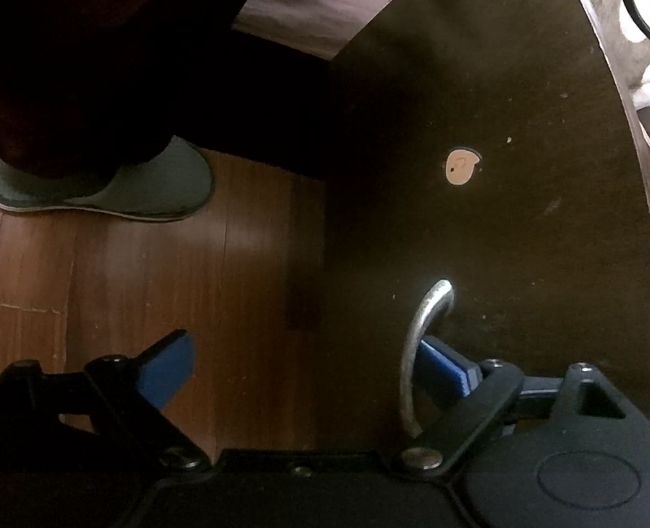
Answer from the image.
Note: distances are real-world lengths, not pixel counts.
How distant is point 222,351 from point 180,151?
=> around 25.1 centimetres
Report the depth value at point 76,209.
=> around 40.9 centimetres
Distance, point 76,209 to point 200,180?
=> around 15.8 centimetres
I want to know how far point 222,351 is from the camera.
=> around 48.9 centimetres
